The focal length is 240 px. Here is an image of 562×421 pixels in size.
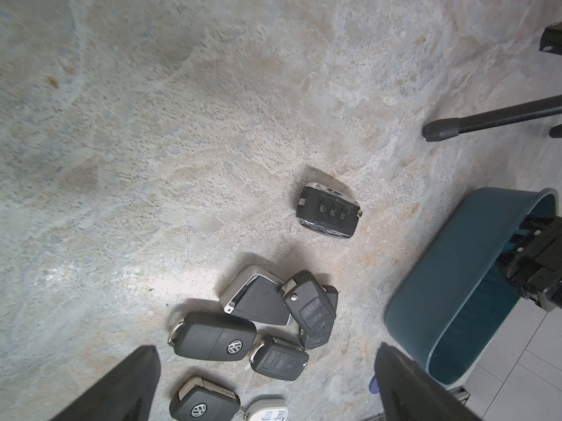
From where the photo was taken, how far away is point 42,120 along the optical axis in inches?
4.16

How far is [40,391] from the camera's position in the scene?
13.5 centimetres

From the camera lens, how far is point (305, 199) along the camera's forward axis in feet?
0.576

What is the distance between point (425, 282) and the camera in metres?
0.284

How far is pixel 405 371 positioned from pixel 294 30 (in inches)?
6.85

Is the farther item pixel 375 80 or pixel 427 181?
pixel 427 181

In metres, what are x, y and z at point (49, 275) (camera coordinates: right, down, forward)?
(-0.129, 0.034, 0.123)

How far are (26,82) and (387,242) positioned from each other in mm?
298

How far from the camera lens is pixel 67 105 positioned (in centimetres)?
10.9

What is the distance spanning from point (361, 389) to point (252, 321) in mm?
259

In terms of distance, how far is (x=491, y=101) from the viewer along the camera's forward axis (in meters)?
0.283

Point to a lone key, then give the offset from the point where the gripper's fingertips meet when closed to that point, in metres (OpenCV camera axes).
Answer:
(328, 211), offset (0.042, -0.053, 0.092)

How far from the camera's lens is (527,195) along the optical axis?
0.271m

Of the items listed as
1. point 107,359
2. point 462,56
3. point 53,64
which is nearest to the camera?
point 53,64

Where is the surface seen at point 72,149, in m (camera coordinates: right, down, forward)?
(-0.105, -0.029, 0.114)

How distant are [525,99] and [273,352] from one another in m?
0.410

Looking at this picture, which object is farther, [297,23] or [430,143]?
[430,143]

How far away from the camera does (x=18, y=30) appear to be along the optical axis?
95 mm
